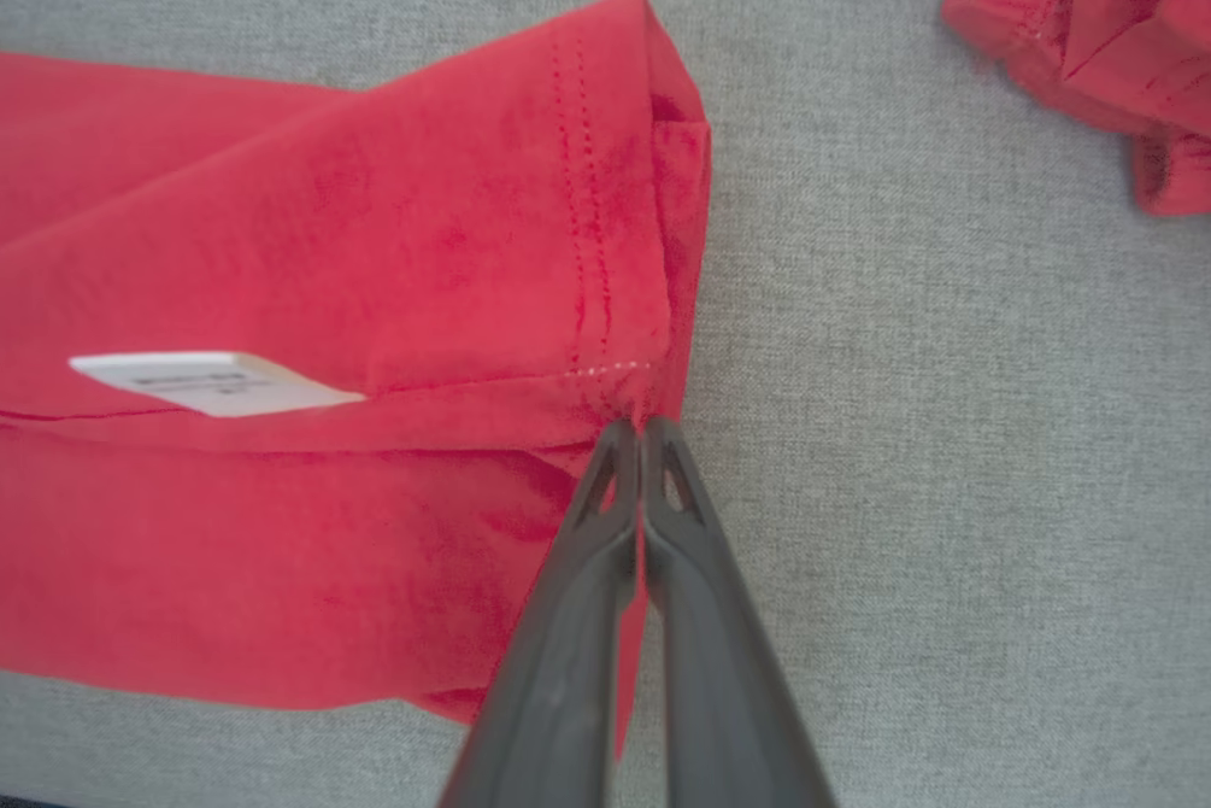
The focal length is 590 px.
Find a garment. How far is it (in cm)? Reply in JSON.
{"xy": [371, 240], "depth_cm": 11.5}
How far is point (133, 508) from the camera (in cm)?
13.1
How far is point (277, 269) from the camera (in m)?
0.116
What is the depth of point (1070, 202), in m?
0.143
